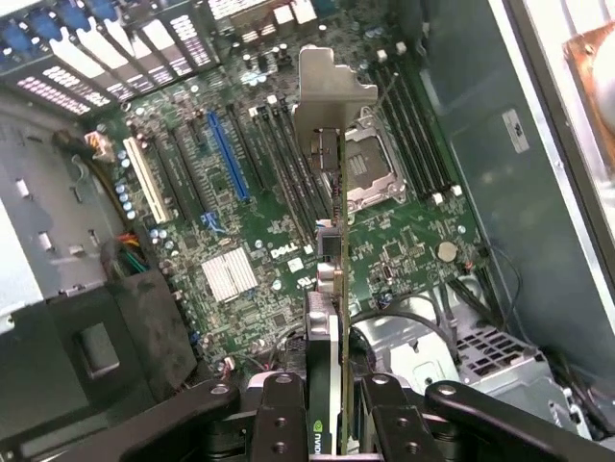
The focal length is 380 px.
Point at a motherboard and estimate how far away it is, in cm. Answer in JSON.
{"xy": [225, 201], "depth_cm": 37.4}
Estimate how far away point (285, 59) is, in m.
0.367
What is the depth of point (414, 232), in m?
0.381
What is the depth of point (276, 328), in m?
0.380
